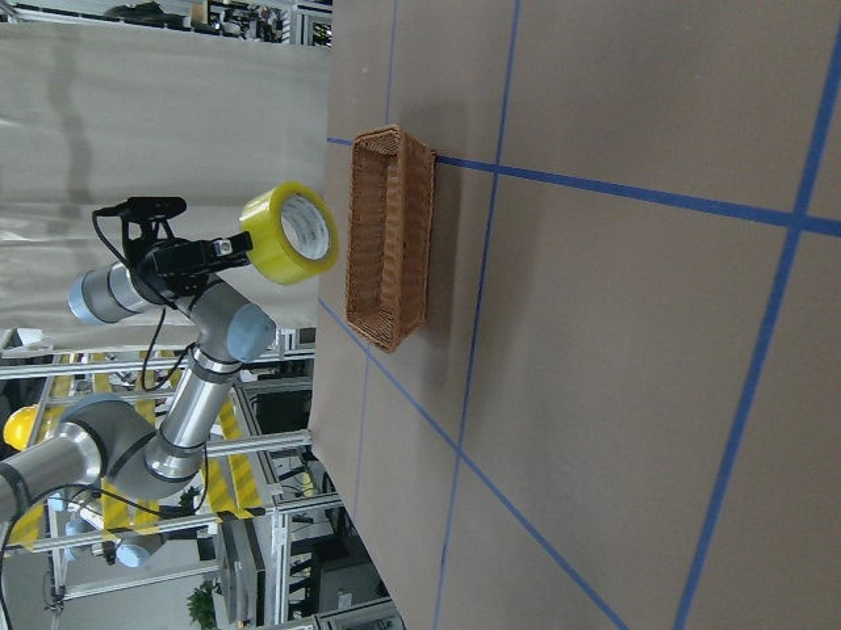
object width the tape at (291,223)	10.8 centimeters.
